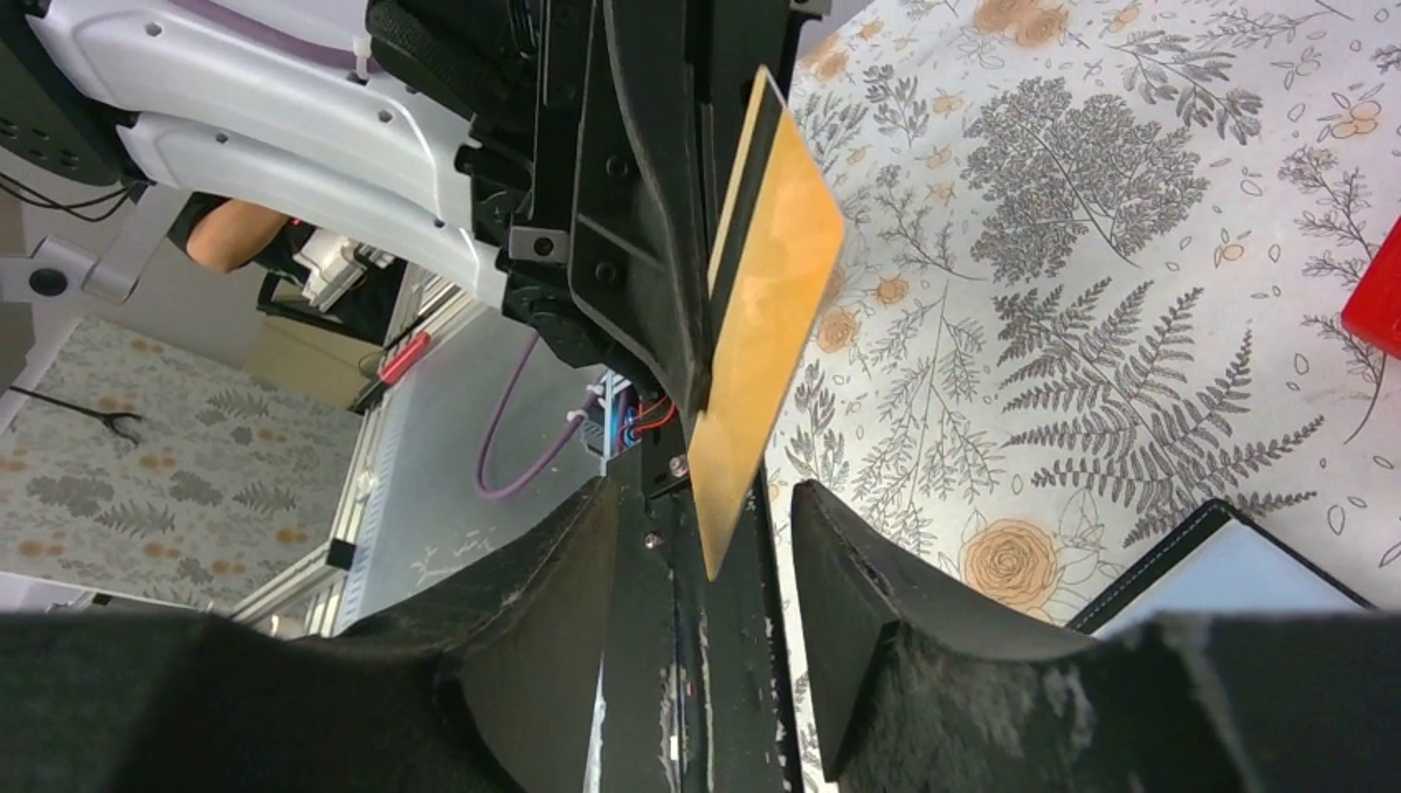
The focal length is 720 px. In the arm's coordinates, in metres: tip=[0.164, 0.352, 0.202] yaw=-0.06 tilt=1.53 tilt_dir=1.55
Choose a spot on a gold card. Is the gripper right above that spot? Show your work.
Gold card: pixel (780, 218)
Going straight down, the gripper lands at: (703, 492)
Error right in the image ≈ 0.046 m
Error up in the image ≈ 0.019 m
Image right, in the arm's axes = (cos(yaw), sin(yaw)) = (cos(-0.06), sin(-0.06)) = (0.998, -0.060)
Image up, in the arm's axes = (-sin(yaw), cos(yaw)) = (0.060, 0.998)
Move = error right * image right + error up * image up = 0.046 * (0.998, -0.060) + 0.019 * (0.060, 0.998) = (0.047, 0.016) m
Target = tip + move = (0.164, 0.352) + (0.047, 0.016) = (0.211, 0.368) m
Distance to move = sqrt(0.047^2 + 0.016^2) = 0.050 m
Lined up (within 0.02 m)? 0.050 >= 0.02, so no
